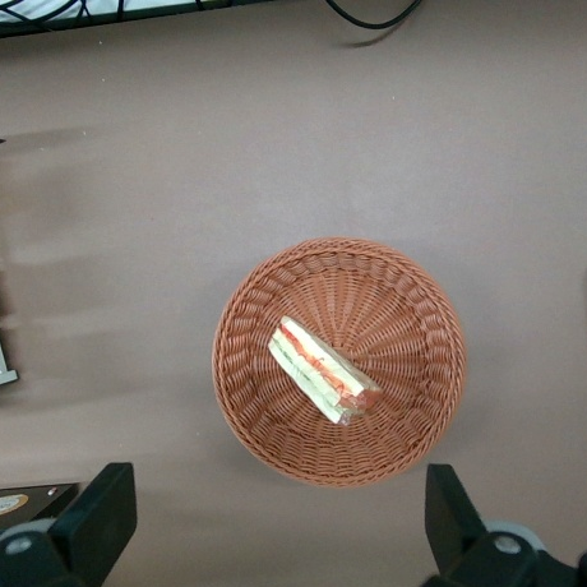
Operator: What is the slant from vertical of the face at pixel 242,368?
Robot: 39°
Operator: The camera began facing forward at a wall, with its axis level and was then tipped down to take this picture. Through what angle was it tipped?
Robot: 85°
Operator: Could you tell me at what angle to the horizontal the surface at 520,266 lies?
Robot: 0°
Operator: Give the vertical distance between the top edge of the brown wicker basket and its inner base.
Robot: 4.4 cm
